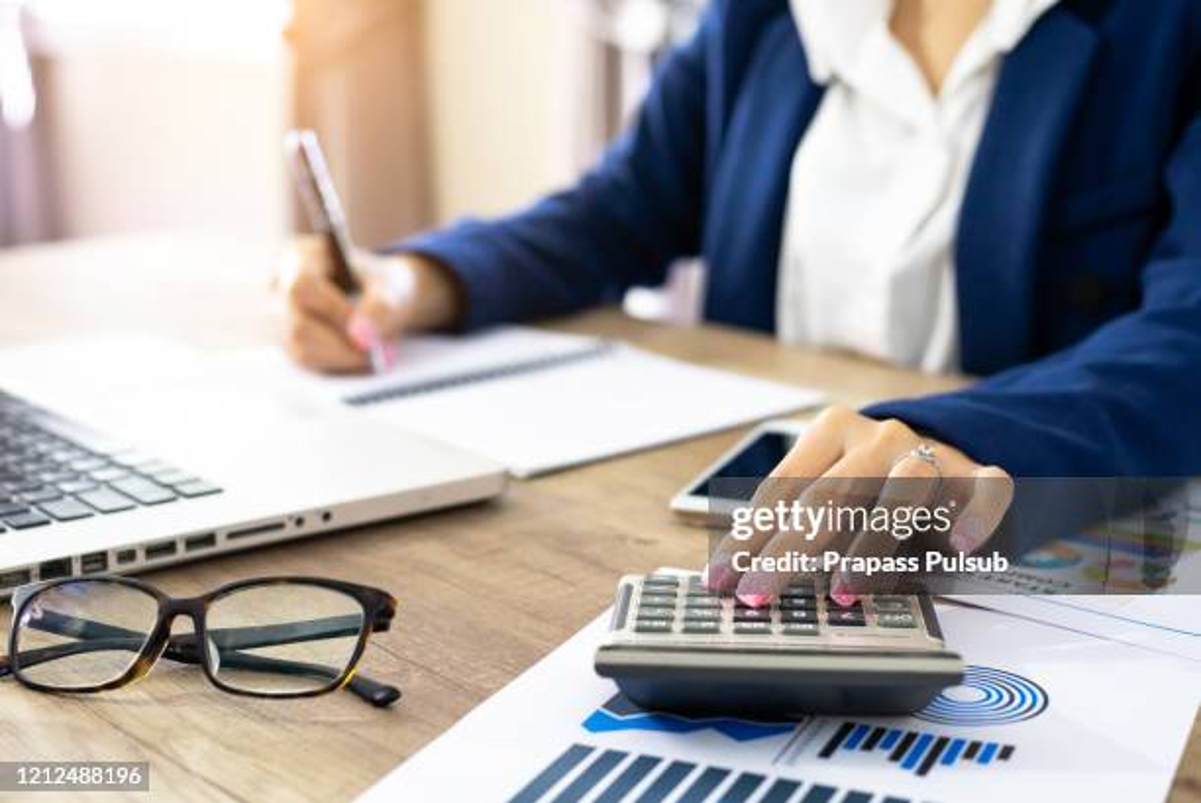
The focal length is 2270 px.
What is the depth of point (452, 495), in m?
1.15
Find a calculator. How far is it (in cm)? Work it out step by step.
Pixel: (772, 652)
Opposite edges: (603, 641), (960, 660)
Size in pixels = sqrt((960 - 603)^2 + (660 - 641)^2) = 358 px
Real size: about 14.0 cm
Depth = focal length * real size / size in pixels = 2270 * 14.0 / 358 = 88.8 cm
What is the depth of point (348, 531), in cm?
112.7
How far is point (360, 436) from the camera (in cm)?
122.2
